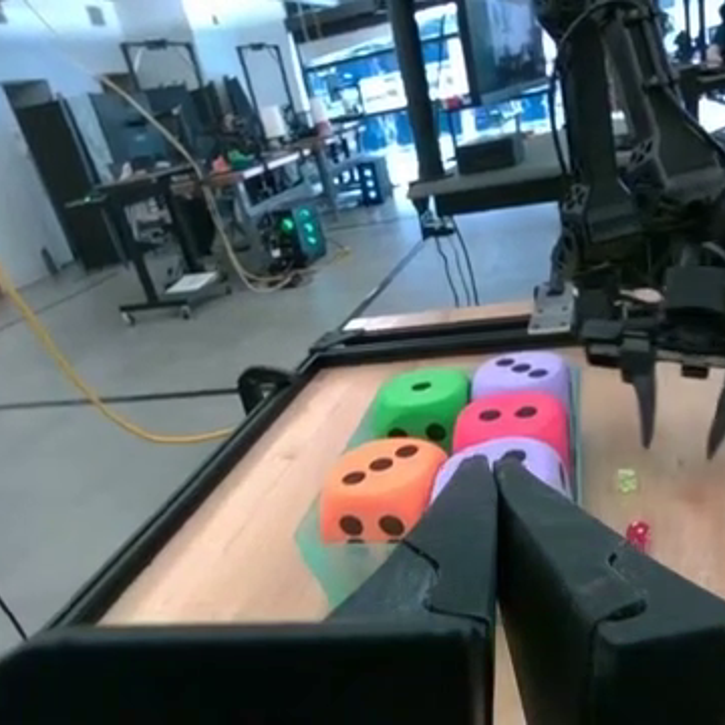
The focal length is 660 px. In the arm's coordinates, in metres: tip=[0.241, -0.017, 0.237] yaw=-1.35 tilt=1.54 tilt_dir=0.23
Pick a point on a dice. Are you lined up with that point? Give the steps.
Dice: at (373, 502)
Going straight down, the gripper lands: below the picture
Error right in the picture ≈ -0.075 m
Error up in the picture ≈ 0.262 m
Picture right, in the arm's axes = (cos(yaw), sin(yaw)) = (cos(-1.35), sin(-1.35)) = (0.219, -0.976)
Picture up, in the arm's axes = (-sin(yaw), cos(yaw)) = (0.976, 0.219)
Move = error right × picture right + error up × picture up = -0.075 × (0.219, -0.976) + 0.262 × (0.976, 0.219) = (0.239, 0.131) m
Goal = tip + move = (0.241, -0.017) + (0.239, 0.131) = (0.480, 0.114) m
Length of the move = √(0.239² + 0.131²) = 0.273 m
Lined up (within 0.02 m)? 0.273 ≥ 0.02, so no
